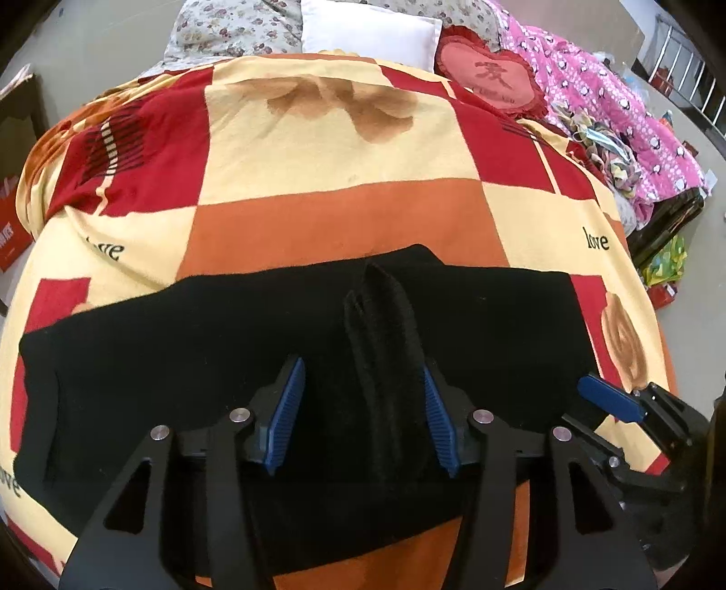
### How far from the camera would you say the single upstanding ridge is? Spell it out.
twelve centimetres

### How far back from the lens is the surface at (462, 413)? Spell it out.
eight centimetres

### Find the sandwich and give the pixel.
not visible

